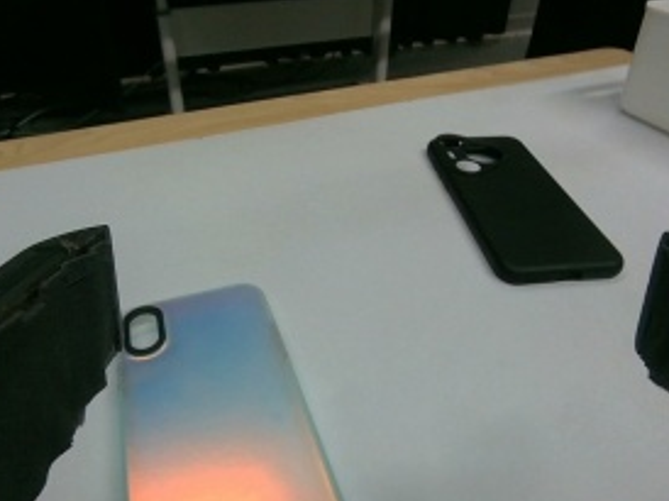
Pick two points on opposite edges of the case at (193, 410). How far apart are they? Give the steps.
Actual size ~ 7.5 cm
Endpoints: (120, 416), (303, 402)
Apparent size = sqrt((303 - 120)**2 + (416 - 402)**2) = 184 px
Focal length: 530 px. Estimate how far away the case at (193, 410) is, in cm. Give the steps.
Depth = focal length * actual size / apparent size = 530 * 7.5 / 184 = 21.6 cm
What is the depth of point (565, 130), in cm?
46.0
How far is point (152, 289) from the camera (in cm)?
28.7
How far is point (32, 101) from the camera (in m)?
1.789
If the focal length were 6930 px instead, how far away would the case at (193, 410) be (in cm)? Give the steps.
Depth = focal length * actual size / apparent size = 6930 * 7.5 / 184 = 282.5 cm
